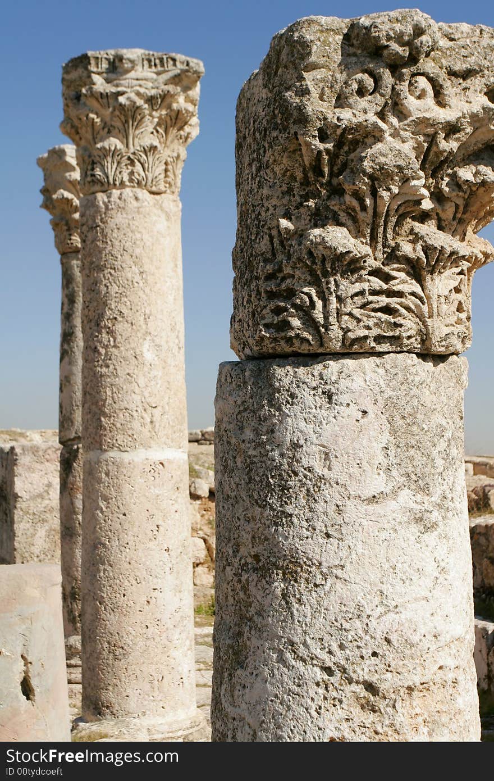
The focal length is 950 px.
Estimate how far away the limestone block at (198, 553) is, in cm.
1328.1
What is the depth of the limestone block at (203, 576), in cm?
1326.6
